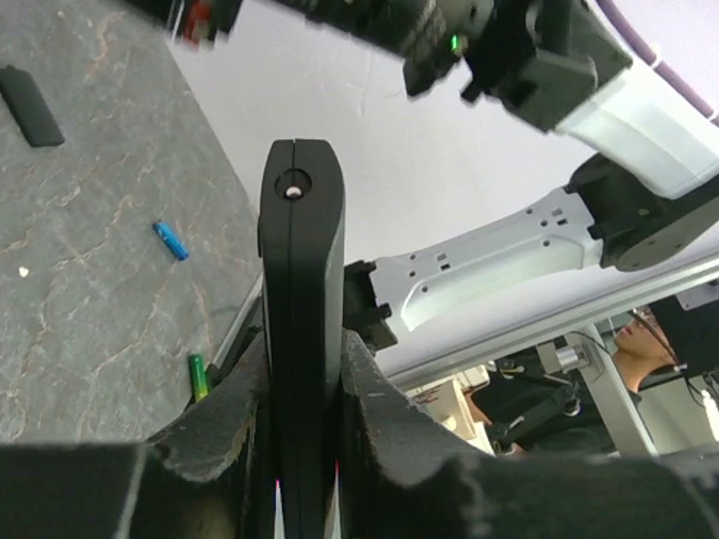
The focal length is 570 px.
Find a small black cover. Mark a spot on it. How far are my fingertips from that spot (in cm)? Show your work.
Where the fingertips would meet: pixel (307, 343), depth ≈ 14.9 cm
Small black cover: pixel (15, 84), depth ≈ 39.4 cm
Forward = object depth - fingertip depth = 39.4 - 14.9 = 24.5 cm
Right of the fingertips ≈ -20.8 cm
Down from the fingertips ≈ -14.7 cm
Distance = √(forward² + right² + down²) = √(24.5² + (-20.8)² + (-14.7)²) = 35.3 cm
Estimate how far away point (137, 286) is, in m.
0.44
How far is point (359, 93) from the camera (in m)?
0.77
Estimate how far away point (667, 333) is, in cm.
95.0
